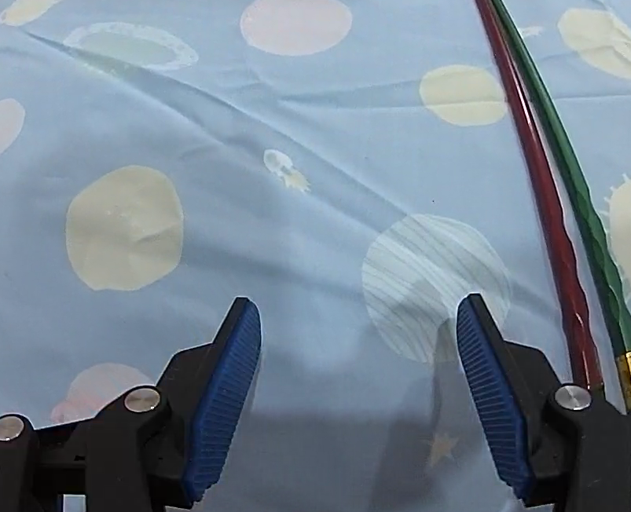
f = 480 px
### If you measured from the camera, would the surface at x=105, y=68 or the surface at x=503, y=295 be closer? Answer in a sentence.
Of the surface at x=105, y=68 and the surface at x=503, y=295, the one in front from the camera's view is the surface at x=503, y=295.

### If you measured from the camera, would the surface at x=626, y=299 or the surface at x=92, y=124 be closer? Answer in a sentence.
Of the surface at x=626, y=299 and the surface at x=92, y=124, the one in front from the camera's view is the surface at x=626, y=299.

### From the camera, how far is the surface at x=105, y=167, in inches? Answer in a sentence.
Looking through the camera, the surface at x=105, y=167 is about 6.5 inches away.

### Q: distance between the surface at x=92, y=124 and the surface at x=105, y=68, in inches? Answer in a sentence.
The surface at x=105, y=68 lies at a distance from the surface at x=92, y=124 of about 1.2 inches.

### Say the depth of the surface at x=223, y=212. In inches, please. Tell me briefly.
The surface at x=223, y=212 sits 6.2 inches from the camera.

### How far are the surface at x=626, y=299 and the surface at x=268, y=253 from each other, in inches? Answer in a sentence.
Measured point to point, the surface at x=626, y=299 and the surface at x=268, y=253 are 4.7 inches apart.

